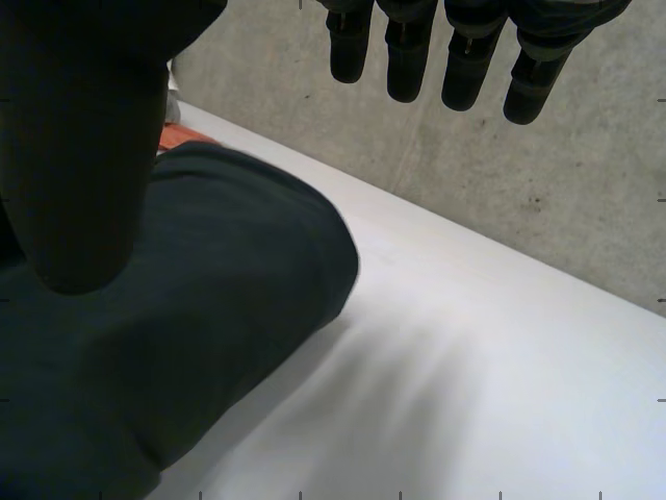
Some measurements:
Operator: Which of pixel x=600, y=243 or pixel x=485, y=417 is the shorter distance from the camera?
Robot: pixel x=485, y=417
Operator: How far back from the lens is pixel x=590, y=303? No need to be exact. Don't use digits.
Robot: forty-nine centimetres
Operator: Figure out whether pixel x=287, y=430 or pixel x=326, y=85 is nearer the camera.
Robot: pixel x=287, y=430
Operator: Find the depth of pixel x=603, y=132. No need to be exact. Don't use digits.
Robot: fifty-one centimetres
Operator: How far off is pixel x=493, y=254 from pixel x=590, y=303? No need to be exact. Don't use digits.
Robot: thirteen centimetres
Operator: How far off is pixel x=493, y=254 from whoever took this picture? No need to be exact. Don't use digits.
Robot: fifty-five centimetres
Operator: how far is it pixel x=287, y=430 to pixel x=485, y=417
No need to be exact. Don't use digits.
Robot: thirteen centimetres
